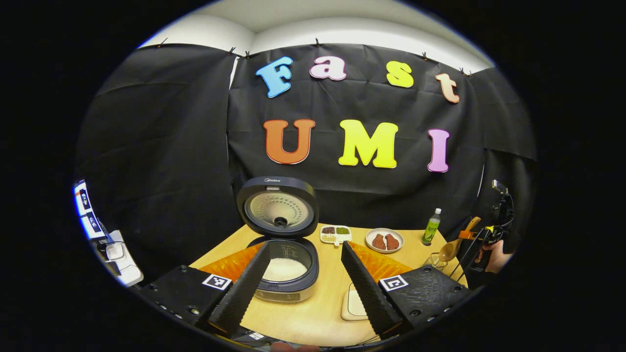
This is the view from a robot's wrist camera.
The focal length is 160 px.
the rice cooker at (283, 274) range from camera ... 0.38m
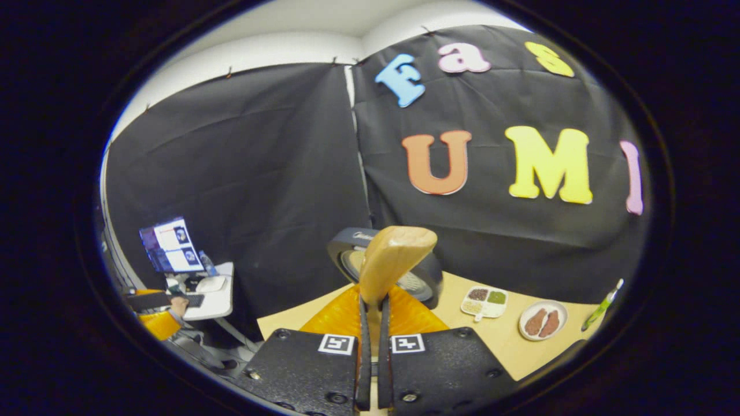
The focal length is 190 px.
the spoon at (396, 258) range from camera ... 0.09m
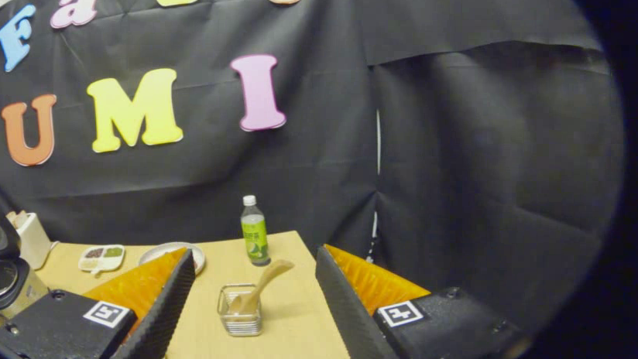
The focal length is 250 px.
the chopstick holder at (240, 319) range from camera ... 0.37m
